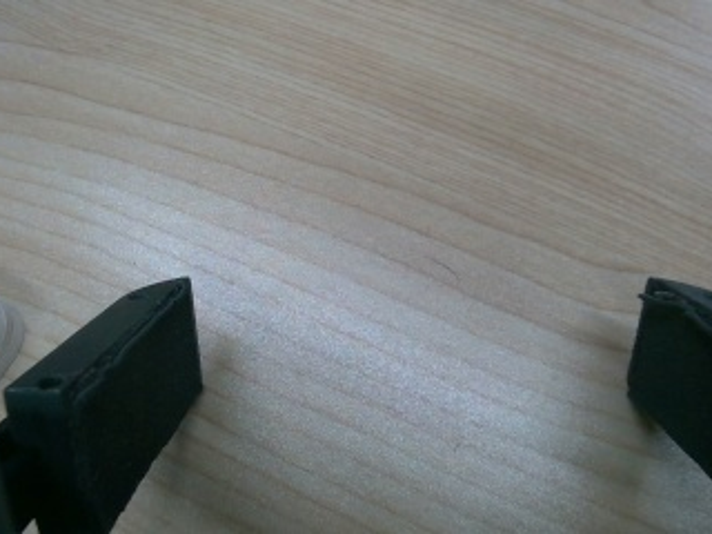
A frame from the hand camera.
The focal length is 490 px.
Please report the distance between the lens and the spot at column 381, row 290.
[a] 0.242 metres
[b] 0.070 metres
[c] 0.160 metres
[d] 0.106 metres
d
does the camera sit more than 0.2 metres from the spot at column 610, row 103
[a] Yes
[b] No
b
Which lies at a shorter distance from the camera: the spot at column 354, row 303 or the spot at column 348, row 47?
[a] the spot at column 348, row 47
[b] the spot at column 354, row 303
b
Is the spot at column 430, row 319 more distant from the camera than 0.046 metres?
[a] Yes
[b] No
a
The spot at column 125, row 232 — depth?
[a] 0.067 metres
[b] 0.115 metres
b
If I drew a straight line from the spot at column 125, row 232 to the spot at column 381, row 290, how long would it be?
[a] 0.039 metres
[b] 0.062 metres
b
